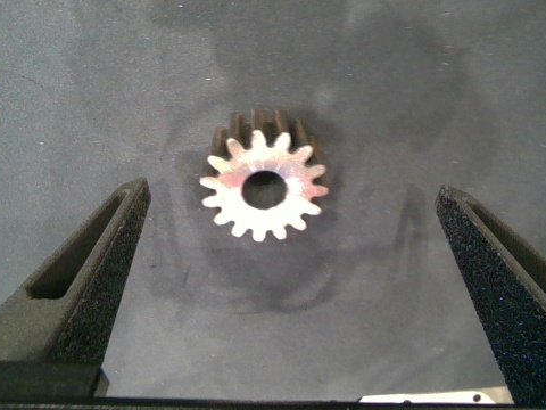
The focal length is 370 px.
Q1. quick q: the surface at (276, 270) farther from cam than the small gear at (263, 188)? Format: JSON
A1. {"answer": true}

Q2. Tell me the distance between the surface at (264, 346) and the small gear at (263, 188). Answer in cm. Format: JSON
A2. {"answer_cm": 11.2}

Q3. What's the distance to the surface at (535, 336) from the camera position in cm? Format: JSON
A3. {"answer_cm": 8.0}

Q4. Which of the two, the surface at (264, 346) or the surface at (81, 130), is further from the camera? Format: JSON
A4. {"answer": "surface at (264, 346)"}

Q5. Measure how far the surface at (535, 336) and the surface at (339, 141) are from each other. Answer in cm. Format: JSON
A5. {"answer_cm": 8.5}

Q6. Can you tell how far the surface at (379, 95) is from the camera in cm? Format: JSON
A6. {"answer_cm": 13.1}

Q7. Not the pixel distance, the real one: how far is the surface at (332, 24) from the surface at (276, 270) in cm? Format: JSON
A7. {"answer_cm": 10.5}

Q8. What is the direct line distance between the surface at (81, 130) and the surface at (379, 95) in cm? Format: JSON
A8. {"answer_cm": 10.7}

